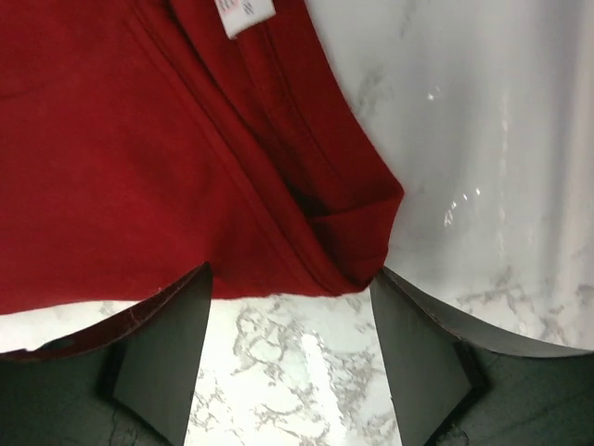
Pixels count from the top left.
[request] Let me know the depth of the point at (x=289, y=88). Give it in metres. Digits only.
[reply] 0.123
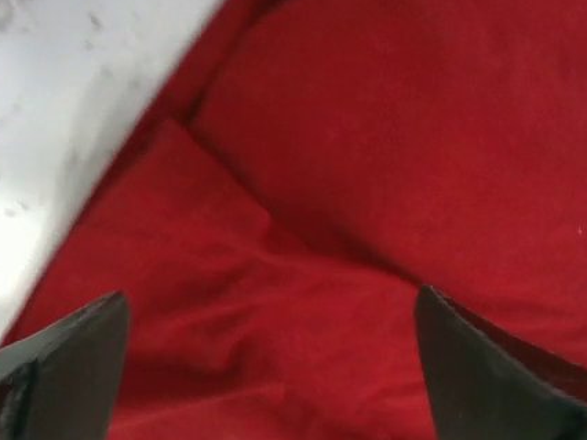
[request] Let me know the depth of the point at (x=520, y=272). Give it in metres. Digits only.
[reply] 0.267
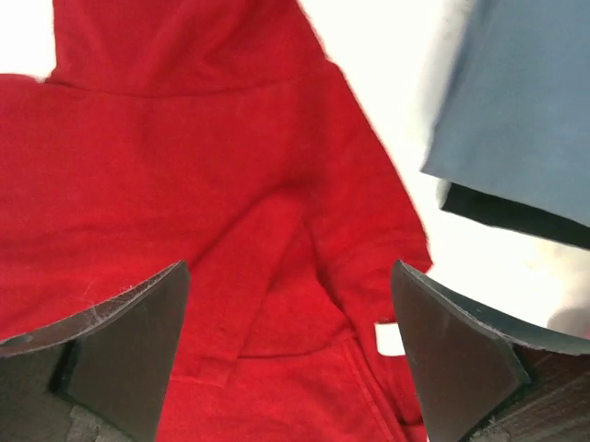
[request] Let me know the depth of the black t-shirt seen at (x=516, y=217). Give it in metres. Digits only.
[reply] 0.262
